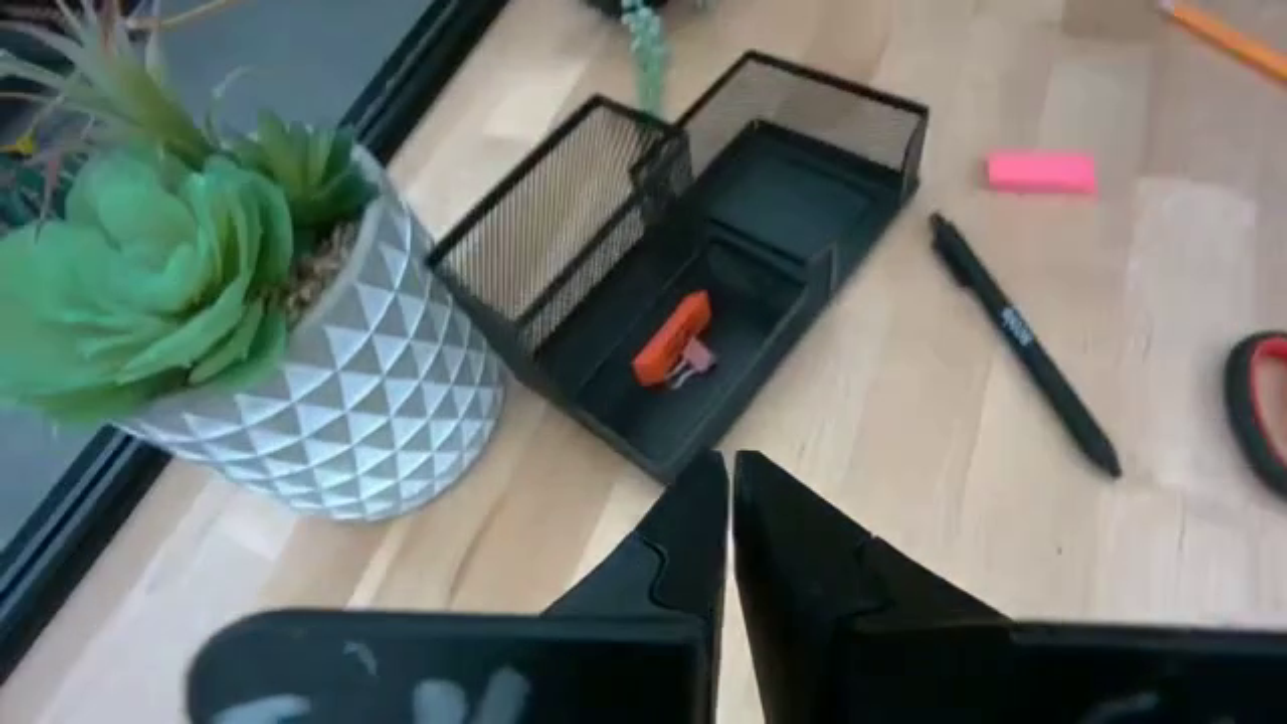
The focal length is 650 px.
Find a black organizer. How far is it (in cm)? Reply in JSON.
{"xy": [734, 202], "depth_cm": 35.1}
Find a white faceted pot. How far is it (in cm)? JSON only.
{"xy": [354, 433], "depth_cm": 24.0}
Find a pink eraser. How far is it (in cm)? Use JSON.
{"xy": [1038, 171], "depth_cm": 32.2}
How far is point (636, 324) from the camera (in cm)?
31.6
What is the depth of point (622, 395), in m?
0.303
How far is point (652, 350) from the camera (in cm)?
29.3
